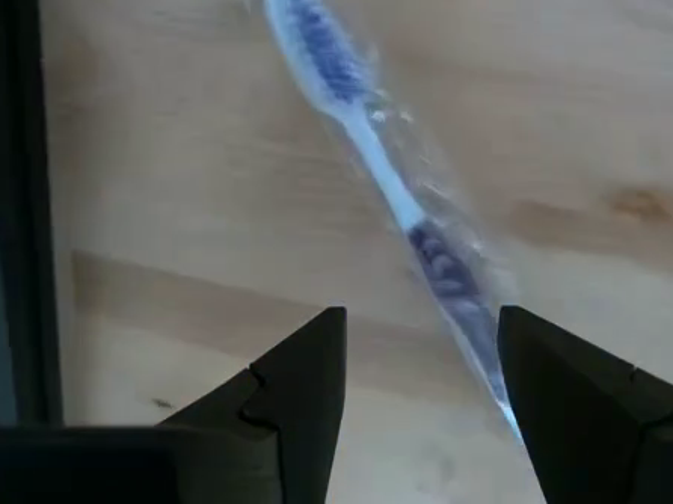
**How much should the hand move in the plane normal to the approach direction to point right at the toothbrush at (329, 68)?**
2.1 centimetres left, 5.3 centimetres up.

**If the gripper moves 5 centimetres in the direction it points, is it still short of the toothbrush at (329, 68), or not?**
no

